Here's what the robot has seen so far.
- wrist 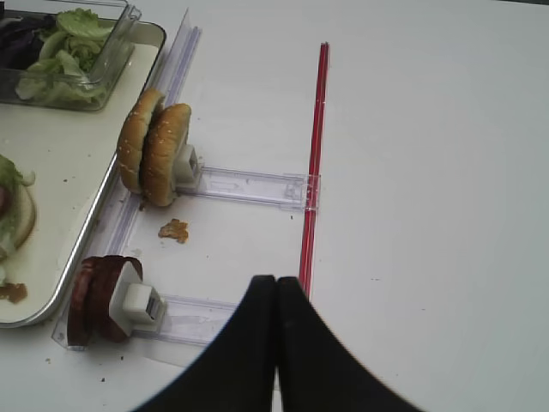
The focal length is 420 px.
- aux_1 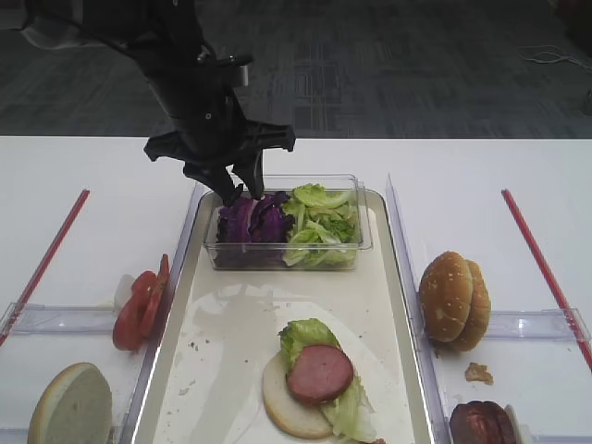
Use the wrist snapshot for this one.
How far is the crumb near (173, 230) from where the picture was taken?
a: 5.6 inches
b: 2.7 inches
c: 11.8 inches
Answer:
c
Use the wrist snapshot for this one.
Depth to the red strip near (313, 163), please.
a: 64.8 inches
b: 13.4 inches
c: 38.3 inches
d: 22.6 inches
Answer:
b
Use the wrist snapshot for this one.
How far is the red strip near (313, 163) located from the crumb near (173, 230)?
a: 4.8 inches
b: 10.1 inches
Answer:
a
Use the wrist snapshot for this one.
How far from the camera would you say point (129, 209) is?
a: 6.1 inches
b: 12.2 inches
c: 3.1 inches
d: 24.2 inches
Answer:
b
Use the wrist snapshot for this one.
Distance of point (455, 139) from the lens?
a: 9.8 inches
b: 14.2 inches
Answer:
b
